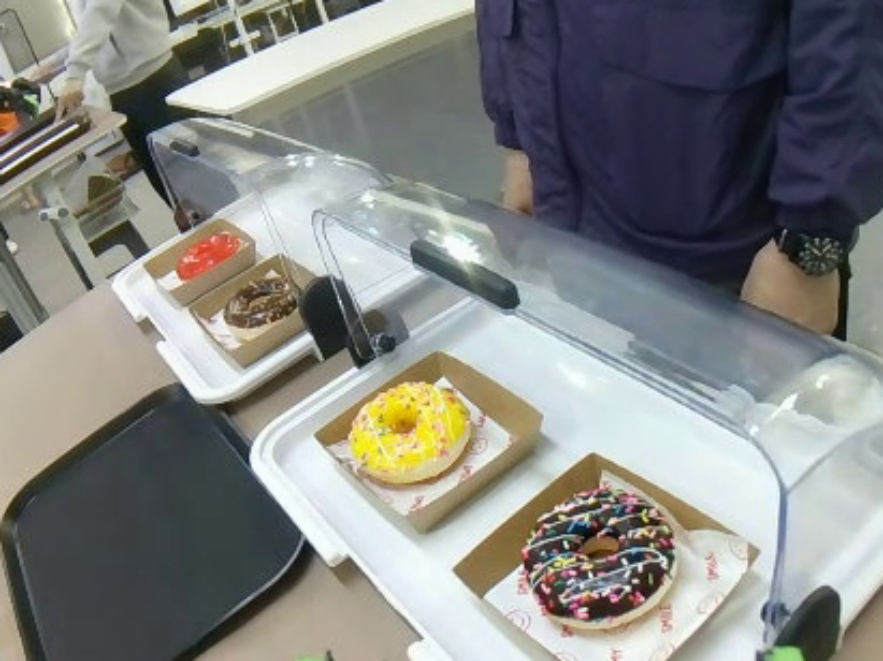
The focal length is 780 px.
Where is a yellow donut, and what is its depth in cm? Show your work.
Location: (409, 436)
Edges: (350, 448), (469, 418)
Apparent span = sqrt((469 - 350)^2 + (448 - 418)^2) = 123 px
True span: about 9.0 cm
Depth = focal length * true span / apparent span = 780 * 9.0 / 123 = 57.1 cm
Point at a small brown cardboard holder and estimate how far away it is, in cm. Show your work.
Location: (499, 404)
Edges: (363, 491), (495, 382)
Apparent span = sqrt((495 - 363)^2 + (491 - 382)^2) = 171 px
True span: about 13.0 cm
Depth = focal length * true span / apparent span = 780 * 13.0 / 171 = 59.3 cm
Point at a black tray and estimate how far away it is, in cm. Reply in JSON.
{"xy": [145, 541], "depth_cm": 62.2}
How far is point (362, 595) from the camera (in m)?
0.53
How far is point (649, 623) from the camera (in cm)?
43.0
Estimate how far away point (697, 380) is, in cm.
35.7
